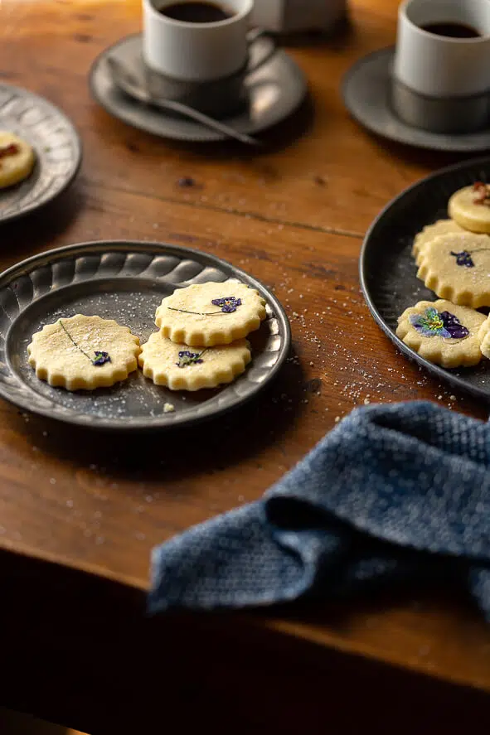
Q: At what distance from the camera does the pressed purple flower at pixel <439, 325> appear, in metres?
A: 0.704
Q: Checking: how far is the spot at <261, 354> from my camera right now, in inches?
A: 26.8
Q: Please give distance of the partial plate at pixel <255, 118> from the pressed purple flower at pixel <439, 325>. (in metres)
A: 0.238
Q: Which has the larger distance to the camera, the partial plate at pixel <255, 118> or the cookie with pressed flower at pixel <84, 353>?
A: partial plate
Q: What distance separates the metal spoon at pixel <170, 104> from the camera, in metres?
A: 0.855
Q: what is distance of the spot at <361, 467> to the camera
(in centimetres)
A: 60.8
